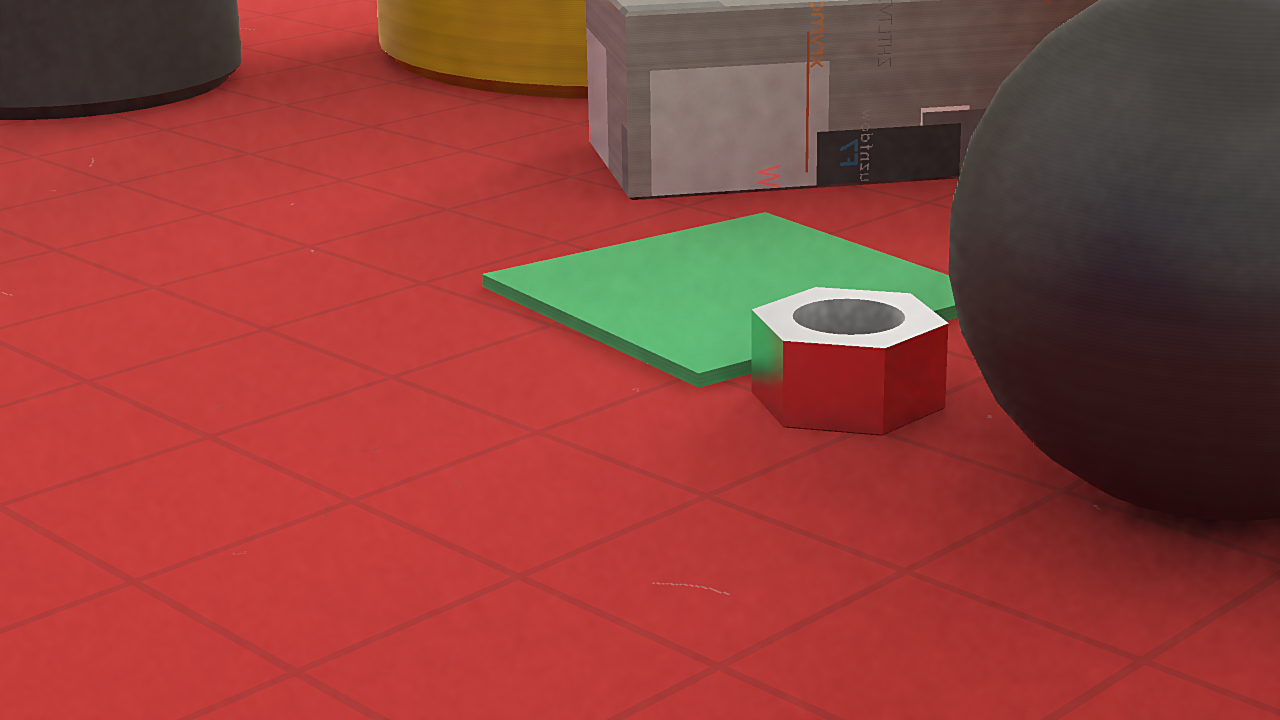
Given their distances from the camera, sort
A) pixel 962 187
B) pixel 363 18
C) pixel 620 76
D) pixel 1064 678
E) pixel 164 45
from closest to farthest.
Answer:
1. pixel 1064 678
2. pixel 962 187
3. pixel 620 76
4. pixel 164 45
5. pixel 363 18

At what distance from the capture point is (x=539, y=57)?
19.95 inches

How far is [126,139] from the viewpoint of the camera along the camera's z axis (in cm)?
48.0

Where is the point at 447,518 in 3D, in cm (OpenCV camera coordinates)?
(-2.6, 2.1, 27.7)

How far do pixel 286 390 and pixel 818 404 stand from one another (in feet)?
0.27

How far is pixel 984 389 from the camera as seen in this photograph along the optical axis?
0.32 metres

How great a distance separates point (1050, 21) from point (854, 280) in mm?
96

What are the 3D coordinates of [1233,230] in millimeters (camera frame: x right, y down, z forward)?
(66, -14, 233)

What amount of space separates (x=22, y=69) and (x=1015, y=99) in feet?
1.00

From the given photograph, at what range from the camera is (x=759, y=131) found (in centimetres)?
42.3

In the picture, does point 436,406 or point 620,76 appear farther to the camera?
point 620,76

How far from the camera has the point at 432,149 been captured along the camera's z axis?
0.47m

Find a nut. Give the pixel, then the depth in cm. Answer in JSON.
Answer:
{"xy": [849, 366], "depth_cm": 30.0}

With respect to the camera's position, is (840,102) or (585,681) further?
(840,102)

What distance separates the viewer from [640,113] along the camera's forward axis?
1.368 feet

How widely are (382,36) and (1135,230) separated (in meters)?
0.34

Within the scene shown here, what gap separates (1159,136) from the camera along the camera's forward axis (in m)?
0.24

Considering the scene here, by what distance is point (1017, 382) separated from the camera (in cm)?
25.7
